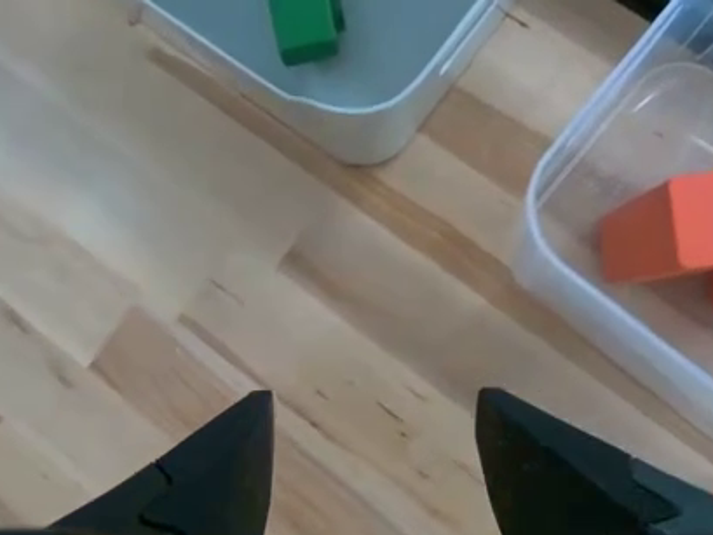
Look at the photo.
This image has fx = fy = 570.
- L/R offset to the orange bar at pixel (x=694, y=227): Right: 104mm.
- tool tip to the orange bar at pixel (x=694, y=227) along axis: 79mm.
